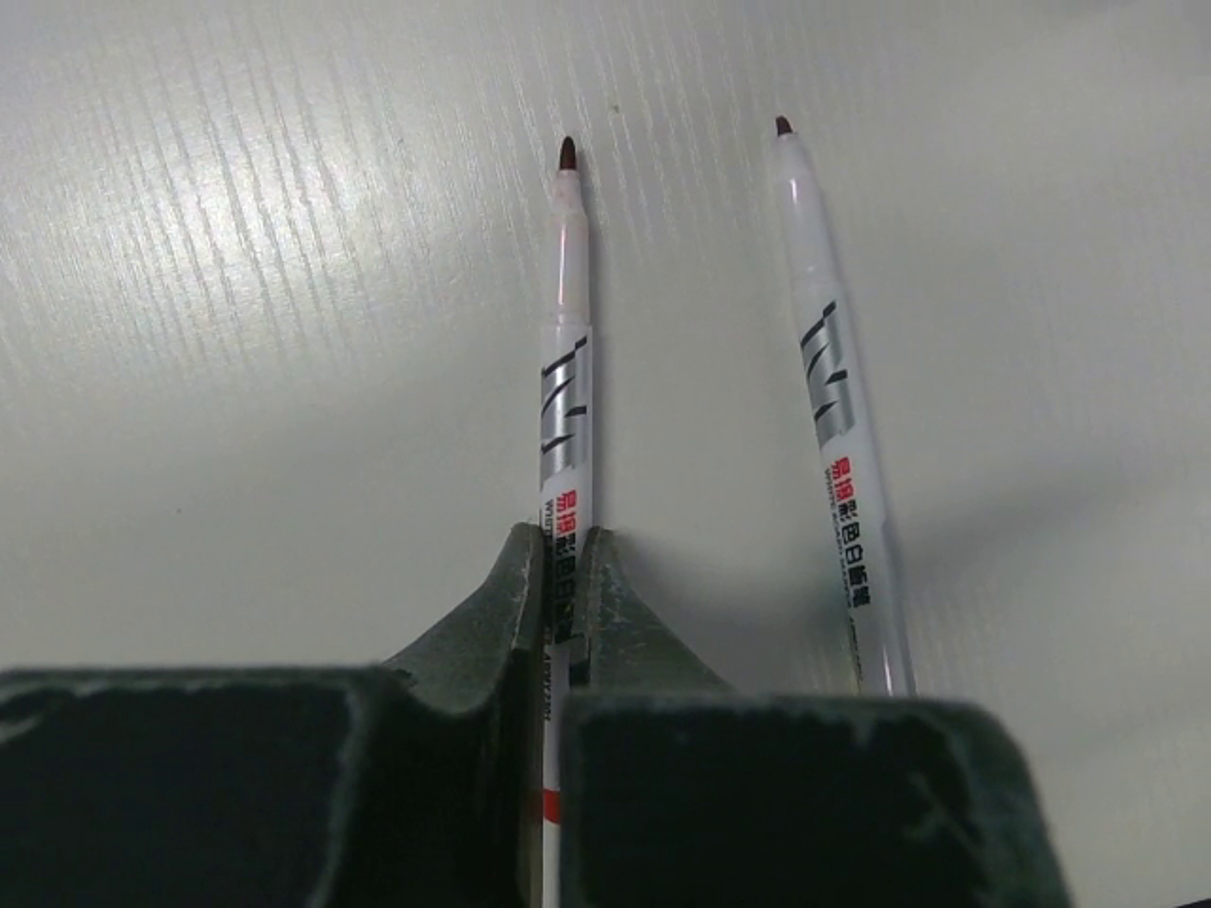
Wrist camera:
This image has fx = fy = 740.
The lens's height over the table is 14.7 cm.
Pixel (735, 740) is 11.4 cm above the table.
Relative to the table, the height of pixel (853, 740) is 11.5 cm.
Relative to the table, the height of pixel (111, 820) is 11.8 cm.
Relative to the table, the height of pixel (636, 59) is 0.0 cm.
